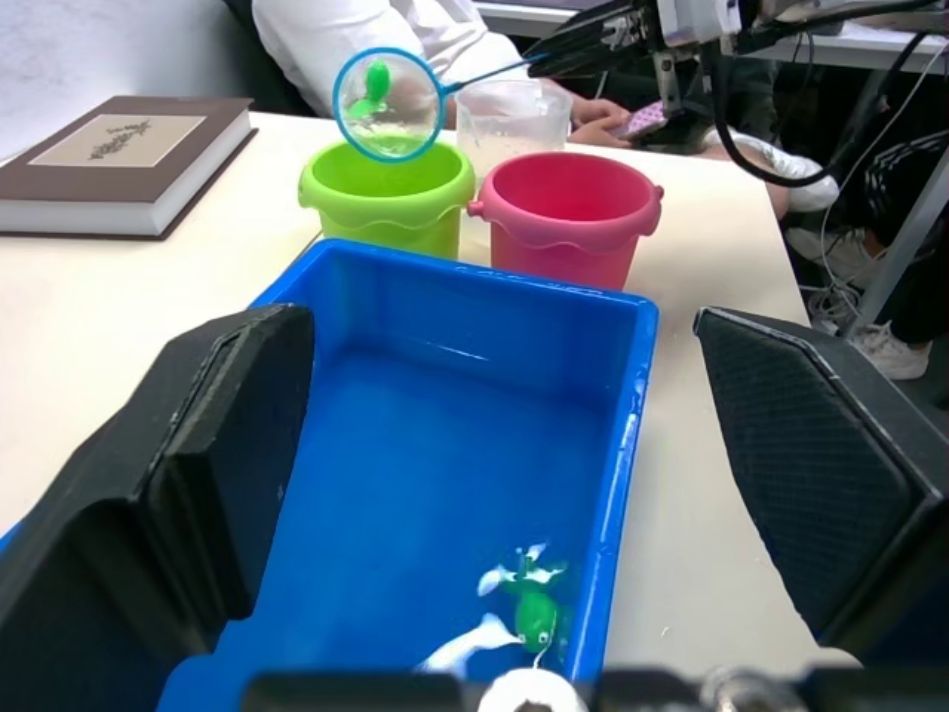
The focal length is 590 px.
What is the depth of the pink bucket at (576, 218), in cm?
35.1
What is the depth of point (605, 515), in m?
0.199
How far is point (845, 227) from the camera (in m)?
1.364
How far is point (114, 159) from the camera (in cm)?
54.7
